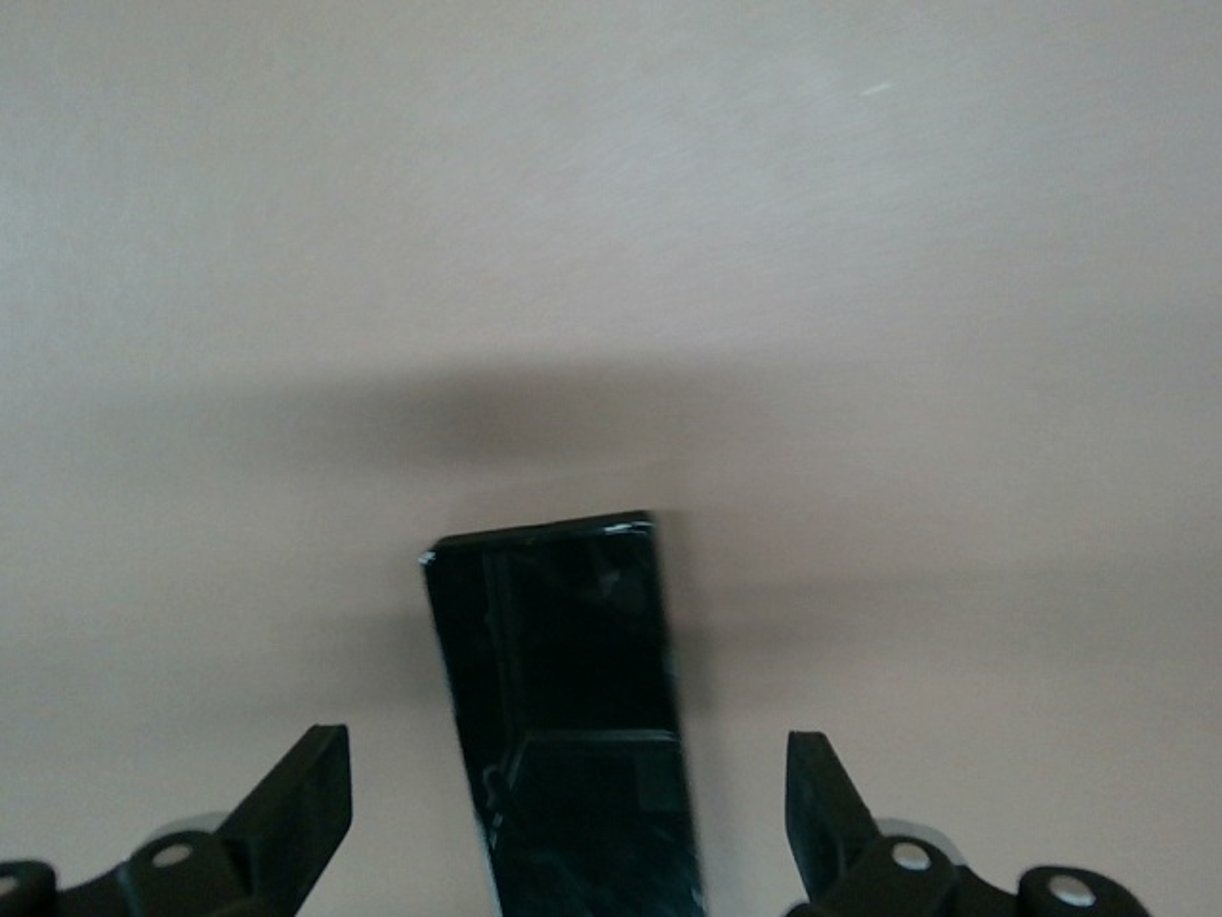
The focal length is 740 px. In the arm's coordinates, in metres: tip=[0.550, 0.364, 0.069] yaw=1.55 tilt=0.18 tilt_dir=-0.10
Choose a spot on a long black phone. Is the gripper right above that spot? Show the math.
Long black phone: at (564, 709)
Spot straight below the gripper: (584, 622)
Gap right in the picture ≈ -0.007 m
Gap up in the picture ≈ -0.028 m
Picture right, in the arm's axes = (cos(yaw), sin(yaw)) = (cos(1.55), sin(1.55)) = (0.021, 1.000)
Picture up, in the arm's axes = (-sin(yaw), cos(yaw)) = (-1.000, 0.021)
Move = gap right * picture right + gap up * picture up = -0.007 * (0.021, 1.000) + (-0.028) * (-1.000, 0.021) = (0.028, -0.008) m
New position = tip + move = (0.550, 0.364) + (0.028, -0.008) = (0.578, 0.356) m
Length of the move = sqrt(0.028^2 + (-0.008)^2) = 0.029 m
Lined up (within 0.02 m)? 0.029 >= 0.02, so no
